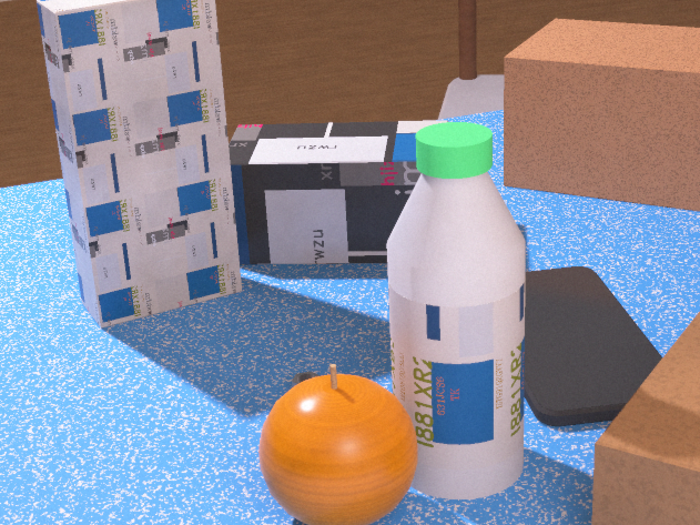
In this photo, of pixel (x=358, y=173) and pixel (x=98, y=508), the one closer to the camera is pixel (x=98, y=508).
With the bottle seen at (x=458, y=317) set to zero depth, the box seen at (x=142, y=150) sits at 16.9 cm.
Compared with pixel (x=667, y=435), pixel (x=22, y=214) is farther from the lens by 38.9 cm.
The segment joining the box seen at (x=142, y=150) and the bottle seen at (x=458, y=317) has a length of 24.2 cm.
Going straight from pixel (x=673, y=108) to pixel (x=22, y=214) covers 43.0 cm.
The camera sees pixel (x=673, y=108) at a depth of 79.5 cm.
